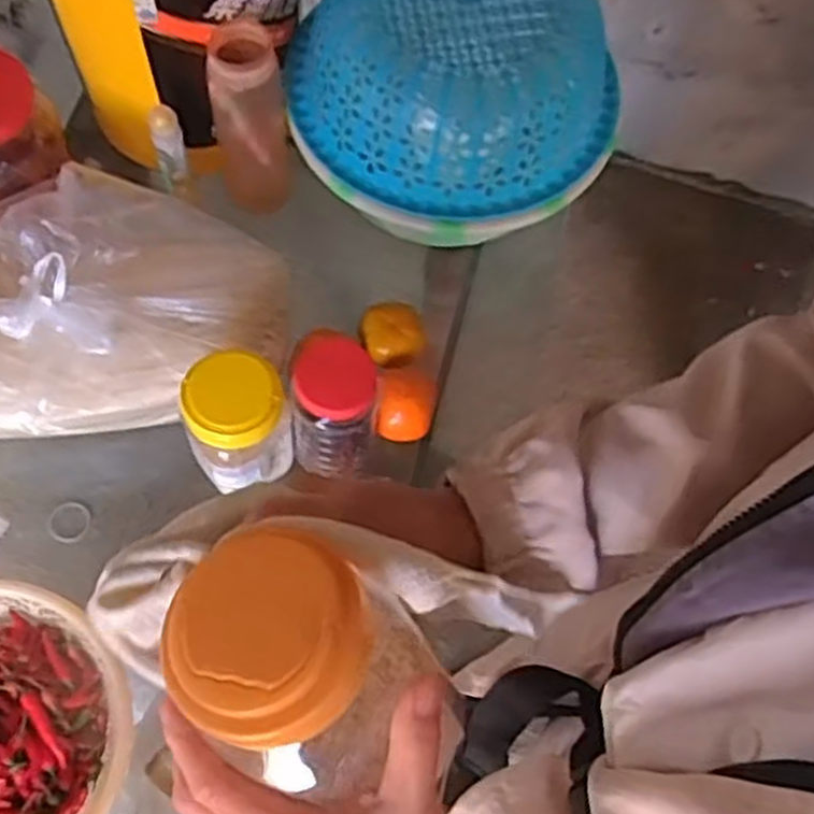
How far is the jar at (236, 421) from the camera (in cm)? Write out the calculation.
Endpoints: (228, 349), (228, 493)
Actual size ≈ 13.7 cm
Size in pixels = 493 - 349 = 144 px
Focal length ≈ 860 px
Depth = focal length · actual size / size in pixels = 860 · 13.7 / 144 = 81.8 cm
